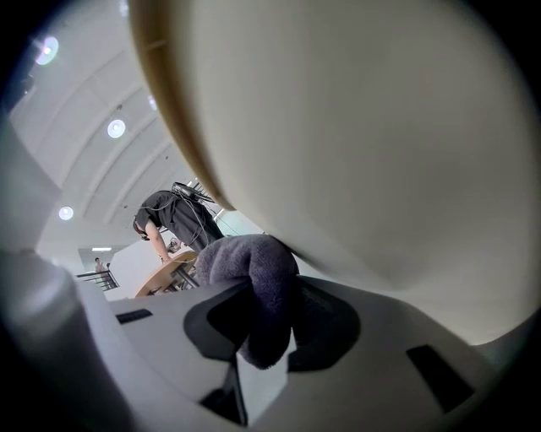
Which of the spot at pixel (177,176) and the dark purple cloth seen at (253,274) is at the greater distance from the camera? the spot at pixel (177,176)
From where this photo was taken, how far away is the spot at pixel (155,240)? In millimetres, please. ~837 millimetres
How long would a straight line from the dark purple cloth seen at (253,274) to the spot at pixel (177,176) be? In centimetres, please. ~785.2 centimetres
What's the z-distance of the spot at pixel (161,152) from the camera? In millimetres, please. ~4203 millimetres
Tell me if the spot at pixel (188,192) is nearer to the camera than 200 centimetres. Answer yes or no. yes
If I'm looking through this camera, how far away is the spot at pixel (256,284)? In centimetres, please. ~6.6 centimetres
